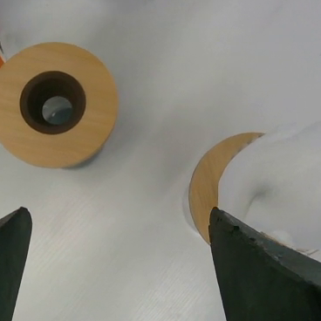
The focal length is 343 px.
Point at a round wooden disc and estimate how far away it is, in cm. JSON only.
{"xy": [208, 188], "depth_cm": 30.7}
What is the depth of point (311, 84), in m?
0.474
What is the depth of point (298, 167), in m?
0.228
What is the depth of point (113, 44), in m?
0.474
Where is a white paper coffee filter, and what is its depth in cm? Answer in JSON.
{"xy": [304, 185], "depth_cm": 22.5}
